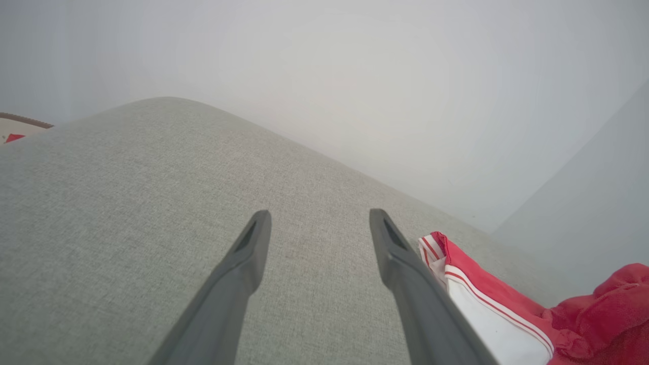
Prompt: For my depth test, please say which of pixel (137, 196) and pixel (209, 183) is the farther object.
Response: Pixel (209, 183).

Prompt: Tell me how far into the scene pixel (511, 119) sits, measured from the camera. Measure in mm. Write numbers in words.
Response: Five hundred eighteen millimetres.

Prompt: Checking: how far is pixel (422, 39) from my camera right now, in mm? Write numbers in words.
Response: Four hundred sixty-one millimetres.

